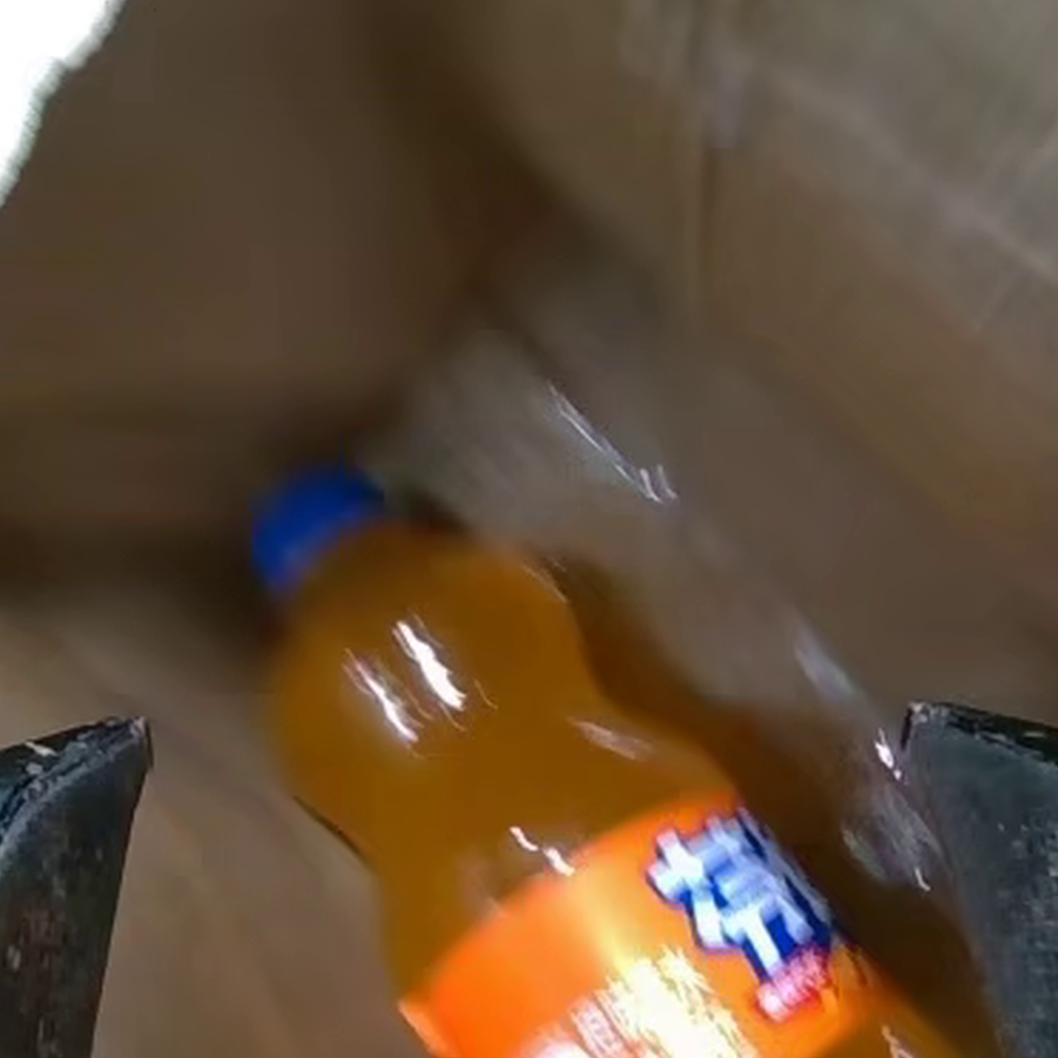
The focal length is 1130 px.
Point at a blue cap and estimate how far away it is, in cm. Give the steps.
Location: (325, 504)
Edge pixels: (256, 564), (361, 476)
Span in the image = √((361 − 256)² + (564 − 476)²) = 137 px
Real span ≈ 2.4 cm
Depth = focal length × real span ÷ span in the image = 1130 × 2.4 ÷ 137 = 19.8 cm
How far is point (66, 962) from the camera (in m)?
0.08
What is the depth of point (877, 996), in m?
0.14
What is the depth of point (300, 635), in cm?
18.0
